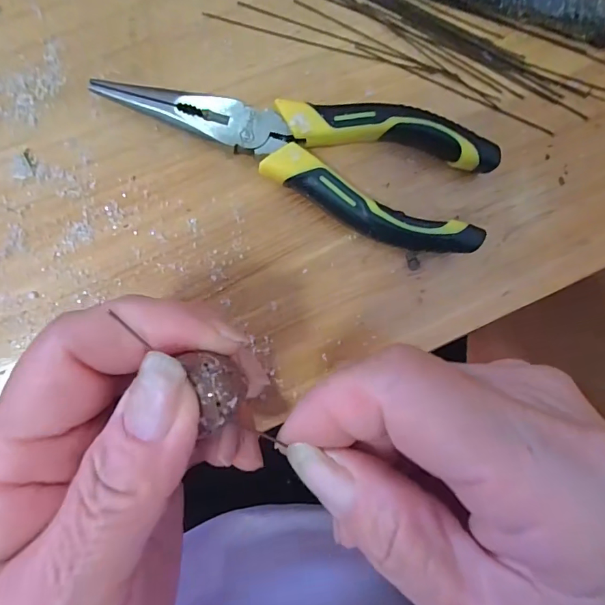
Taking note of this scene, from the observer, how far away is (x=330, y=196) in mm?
170

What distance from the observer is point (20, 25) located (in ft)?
0.529

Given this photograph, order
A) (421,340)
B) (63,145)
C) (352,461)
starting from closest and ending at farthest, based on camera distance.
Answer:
(352,461) → (63,145) → (421,340)

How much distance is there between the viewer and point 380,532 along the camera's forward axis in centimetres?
10.1

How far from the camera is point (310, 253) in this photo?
7.20 inches

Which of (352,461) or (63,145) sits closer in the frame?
(352,461)

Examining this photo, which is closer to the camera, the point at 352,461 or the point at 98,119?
the point at 352,461

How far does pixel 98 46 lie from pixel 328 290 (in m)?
0.132

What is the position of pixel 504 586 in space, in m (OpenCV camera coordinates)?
(0.044, 0.062, 0.093)

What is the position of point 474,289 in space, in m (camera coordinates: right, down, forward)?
(0.079, -0.006, 0.197)

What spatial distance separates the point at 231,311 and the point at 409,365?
94 millimetres

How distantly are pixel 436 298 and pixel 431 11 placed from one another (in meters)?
0.127

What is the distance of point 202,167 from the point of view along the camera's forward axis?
0.573ft

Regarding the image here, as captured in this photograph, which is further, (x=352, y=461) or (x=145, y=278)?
(x=145, y=278)

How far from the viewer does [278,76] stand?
17.7 cm

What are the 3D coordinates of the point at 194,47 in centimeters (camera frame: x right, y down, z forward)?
(-4.4, -10.3, 17.3)

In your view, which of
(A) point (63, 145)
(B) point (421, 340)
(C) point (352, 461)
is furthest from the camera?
(B) point (421, 340)

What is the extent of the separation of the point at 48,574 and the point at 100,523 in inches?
0.52

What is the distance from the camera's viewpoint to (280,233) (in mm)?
181

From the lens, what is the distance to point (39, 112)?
164mm

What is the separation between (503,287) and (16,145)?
0.696ft

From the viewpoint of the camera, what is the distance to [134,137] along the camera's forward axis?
16.9cm

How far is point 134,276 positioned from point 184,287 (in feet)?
0.065
